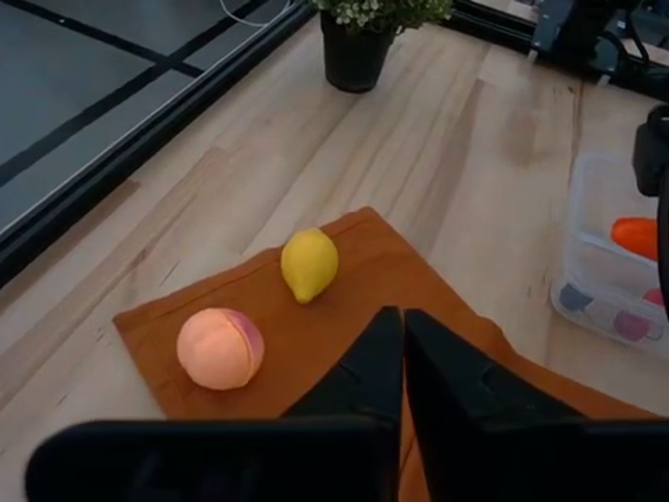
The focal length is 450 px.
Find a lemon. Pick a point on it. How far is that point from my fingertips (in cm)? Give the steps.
Where the fingertips would meet: at (404, 334), depth ~ 11.0 cm
Lemon: at (308, 262), depth ~ 32.9 cm
Forward = object depth - fingertip depth = 32.9 - 11.0 = 21.9 cm
Right of the fingertips ~ -4.9 cm
Down from the fingertips ~ -1.4 cm
Total distance = sqrt(forward**2 + right**2 + down**2) = sqrt(21.9**2 + (-4.9)**2 + (-1.4)**2) = 22.5 cm
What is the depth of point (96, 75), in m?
1.893
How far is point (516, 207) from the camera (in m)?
0.458
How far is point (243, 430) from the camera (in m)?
0.035
